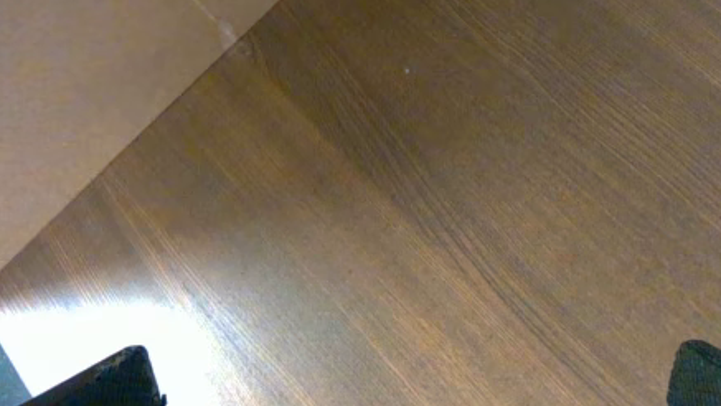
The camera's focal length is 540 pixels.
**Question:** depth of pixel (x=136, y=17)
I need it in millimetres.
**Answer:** approx. 488 mm

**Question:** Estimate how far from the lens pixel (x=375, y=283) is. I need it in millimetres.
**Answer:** approx. 490 mm

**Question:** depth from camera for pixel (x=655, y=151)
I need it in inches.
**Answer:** approx. 17.4 in

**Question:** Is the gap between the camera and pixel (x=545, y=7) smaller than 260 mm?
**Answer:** no

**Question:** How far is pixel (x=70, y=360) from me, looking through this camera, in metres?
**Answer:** approx. 0.564 m

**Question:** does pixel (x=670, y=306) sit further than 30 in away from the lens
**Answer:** no

